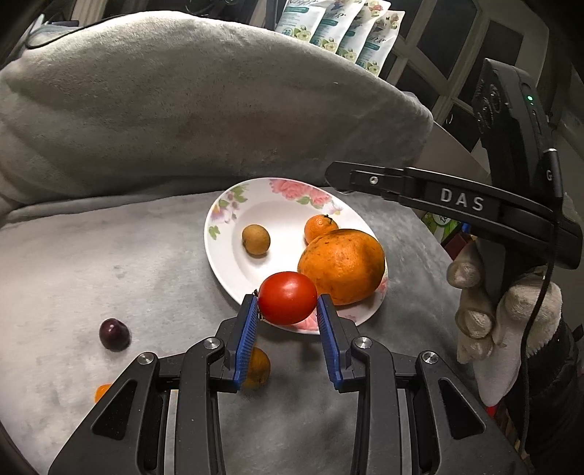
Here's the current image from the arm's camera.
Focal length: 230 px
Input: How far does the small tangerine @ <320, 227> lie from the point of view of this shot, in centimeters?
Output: The small tangerine @ <320, 227> sits 22.0 centimeters from the camera.
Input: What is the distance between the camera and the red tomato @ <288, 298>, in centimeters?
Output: The estimated depth of the red tomato @ <288, 298> from the camera is 11.3 centimeters.
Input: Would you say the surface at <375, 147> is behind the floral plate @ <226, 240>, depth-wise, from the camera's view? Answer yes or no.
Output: yes
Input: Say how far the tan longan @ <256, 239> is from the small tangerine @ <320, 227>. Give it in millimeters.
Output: The distance from the tan longan @ <256, 239> to the small tangerine @ <320, 227> is 66 millimeters.
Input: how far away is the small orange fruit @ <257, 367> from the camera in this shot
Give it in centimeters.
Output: The small orange fruit @ <257, 367> lies at roughly 12.4 centimeters from the camera.
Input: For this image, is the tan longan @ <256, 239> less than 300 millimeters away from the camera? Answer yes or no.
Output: yes
